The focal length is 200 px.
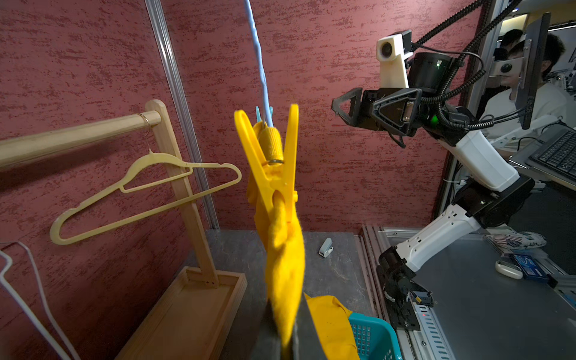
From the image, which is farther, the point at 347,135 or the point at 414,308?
the point at 347,135

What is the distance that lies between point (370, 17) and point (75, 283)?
3.337 feet

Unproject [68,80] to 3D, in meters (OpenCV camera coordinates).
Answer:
(-0.483, -0.204, 0.449)

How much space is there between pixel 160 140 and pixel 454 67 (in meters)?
0.629

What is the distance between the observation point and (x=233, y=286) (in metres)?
0.702

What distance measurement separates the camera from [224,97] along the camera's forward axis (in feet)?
2.565

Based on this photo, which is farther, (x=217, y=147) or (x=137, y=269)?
(x=217, y=147)

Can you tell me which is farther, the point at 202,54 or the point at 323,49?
the point at 202,54

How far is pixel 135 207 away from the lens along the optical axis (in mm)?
610

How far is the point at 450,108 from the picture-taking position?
38.0cm

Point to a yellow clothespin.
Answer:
[271,162]

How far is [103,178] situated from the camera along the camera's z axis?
0.520 meters

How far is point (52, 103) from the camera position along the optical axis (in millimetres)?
421

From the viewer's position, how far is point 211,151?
887mm

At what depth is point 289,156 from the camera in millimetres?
95

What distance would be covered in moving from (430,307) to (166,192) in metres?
0.924

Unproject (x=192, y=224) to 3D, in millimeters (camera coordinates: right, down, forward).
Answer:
(-276, 128, 598)

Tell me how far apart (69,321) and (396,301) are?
0.821 meters
